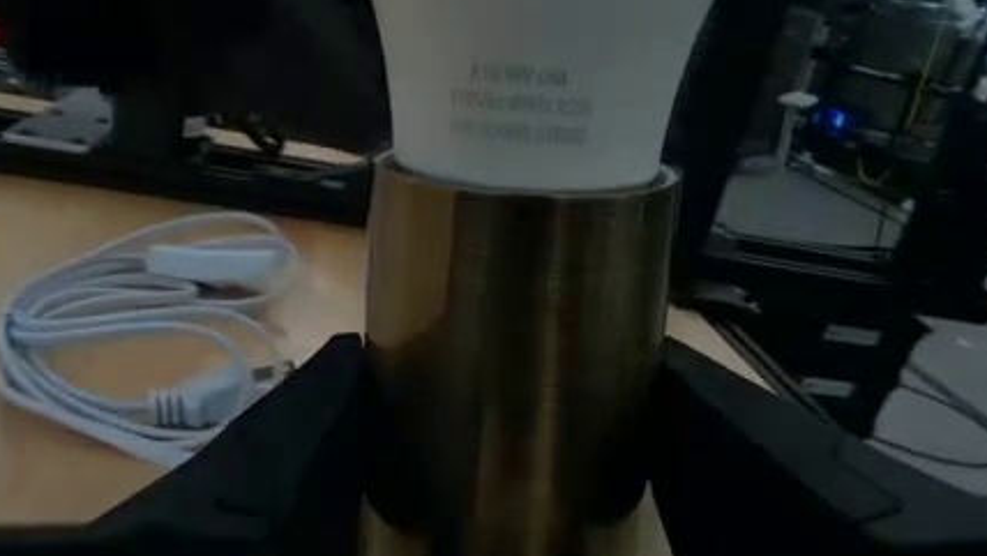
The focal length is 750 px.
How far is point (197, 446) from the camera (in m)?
0.256
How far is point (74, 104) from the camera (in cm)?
52.8
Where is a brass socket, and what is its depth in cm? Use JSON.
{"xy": [515, 301], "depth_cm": 7.7}
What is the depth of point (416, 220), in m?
0.079
